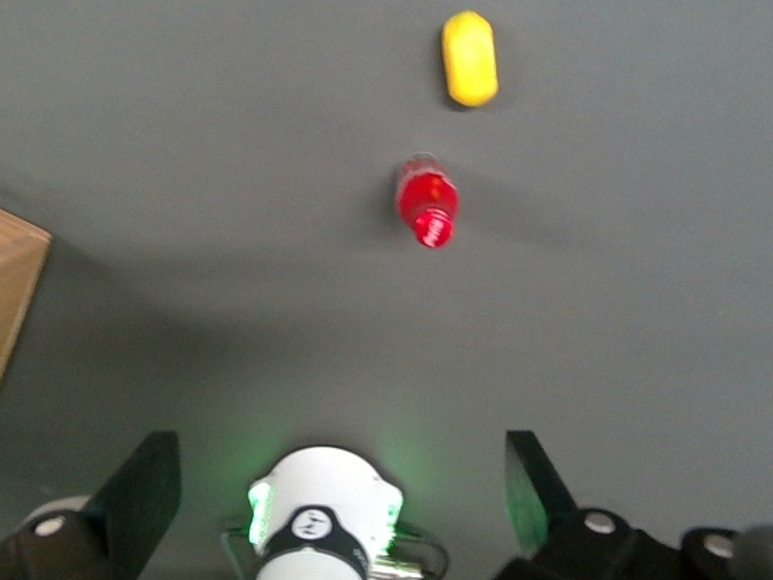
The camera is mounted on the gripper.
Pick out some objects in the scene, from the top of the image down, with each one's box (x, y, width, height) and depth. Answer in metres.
- yellow block: [442, 10, 57, 98]; 0.481 m
- red bottle: [396, 154, 63, 94]; 0.425 m

